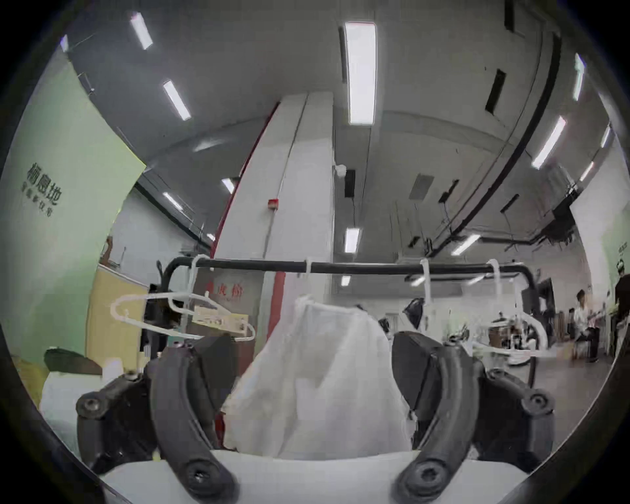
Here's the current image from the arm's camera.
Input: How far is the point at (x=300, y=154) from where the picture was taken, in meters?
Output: 1.990 m
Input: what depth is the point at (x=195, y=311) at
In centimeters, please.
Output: 111.7 cm
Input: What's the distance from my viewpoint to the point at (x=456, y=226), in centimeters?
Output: 421.9 cm
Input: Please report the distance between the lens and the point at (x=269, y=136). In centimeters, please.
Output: 226.0 cm
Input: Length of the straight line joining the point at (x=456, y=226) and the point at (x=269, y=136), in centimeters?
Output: 507.7 cm
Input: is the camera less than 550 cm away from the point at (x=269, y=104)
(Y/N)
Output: Y
